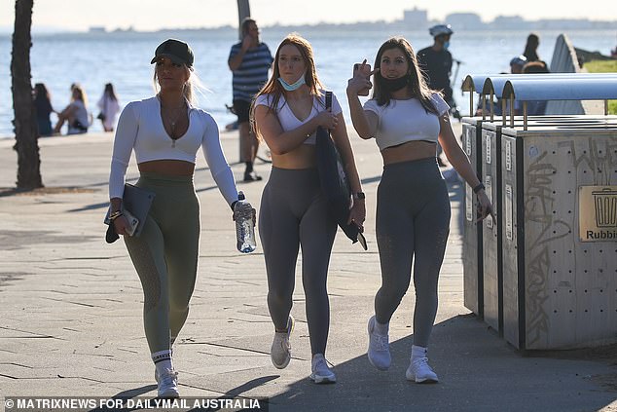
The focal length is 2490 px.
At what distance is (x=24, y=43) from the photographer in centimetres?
2810

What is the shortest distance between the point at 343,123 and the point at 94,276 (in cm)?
603

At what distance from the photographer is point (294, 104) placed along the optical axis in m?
12.3

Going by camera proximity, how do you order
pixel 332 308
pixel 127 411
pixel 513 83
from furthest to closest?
pixel 332 308 → pixel 513 83 → pixel 127 411

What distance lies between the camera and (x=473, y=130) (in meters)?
14.8

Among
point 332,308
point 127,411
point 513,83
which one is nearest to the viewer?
point 127,411

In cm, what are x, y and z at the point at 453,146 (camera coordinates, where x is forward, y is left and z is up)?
(1254, -73, 30)

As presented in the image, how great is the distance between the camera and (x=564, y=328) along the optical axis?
510 inches

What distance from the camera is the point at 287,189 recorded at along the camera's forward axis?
39.7ft

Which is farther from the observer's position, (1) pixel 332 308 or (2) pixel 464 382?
(1) pixel 332 308

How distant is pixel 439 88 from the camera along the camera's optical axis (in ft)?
91.7

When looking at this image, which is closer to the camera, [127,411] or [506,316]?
[127,411]

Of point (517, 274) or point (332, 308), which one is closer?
point (517, 274)

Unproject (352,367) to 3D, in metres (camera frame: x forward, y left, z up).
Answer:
(12.76, -0.23, -0.83)

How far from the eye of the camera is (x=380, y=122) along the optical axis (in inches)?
485

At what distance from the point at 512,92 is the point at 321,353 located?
1.81m

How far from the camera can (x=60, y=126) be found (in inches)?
2080

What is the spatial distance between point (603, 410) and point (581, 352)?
211cm

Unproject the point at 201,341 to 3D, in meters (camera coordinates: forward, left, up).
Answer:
(13.98, 0.60, -0.76)

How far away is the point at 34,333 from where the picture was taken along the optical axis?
14306 millimetres

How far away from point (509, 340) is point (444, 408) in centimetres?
242

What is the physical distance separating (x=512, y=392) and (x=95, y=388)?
1988 mm

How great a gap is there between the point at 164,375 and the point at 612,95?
9.50ft
